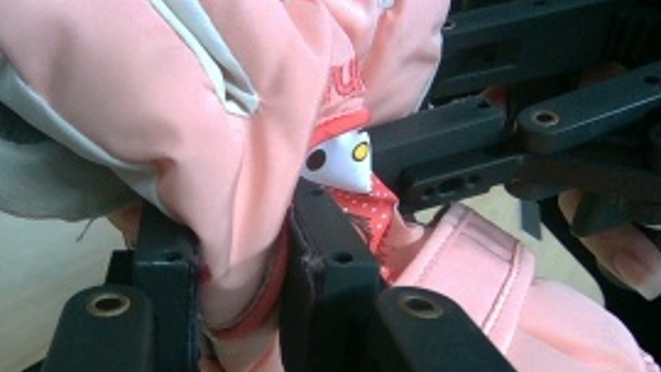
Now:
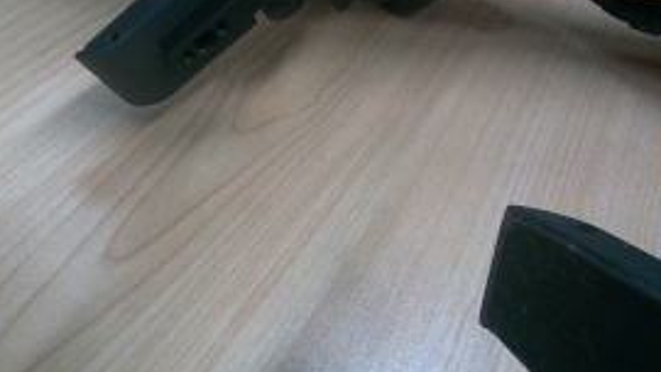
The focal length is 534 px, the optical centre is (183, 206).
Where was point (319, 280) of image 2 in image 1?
out of view
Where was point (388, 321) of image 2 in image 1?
out of view
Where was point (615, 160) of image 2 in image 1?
out of view
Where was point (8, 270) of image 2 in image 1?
out of view
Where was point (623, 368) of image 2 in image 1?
on the gripper
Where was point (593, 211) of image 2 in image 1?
out of view
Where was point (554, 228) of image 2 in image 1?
on the gripper
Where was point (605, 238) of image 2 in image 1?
on the gripper
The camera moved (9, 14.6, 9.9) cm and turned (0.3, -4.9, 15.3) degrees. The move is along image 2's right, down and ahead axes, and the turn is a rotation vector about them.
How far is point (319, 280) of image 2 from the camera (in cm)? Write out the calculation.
In image 1: out of view, so can't triangulate
Estimated depth ≈ 13.8 cm
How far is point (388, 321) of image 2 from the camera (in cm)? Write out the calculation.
In image 1: out of view, so can't triangulate
Estimated depth ≈ 13.5 cm
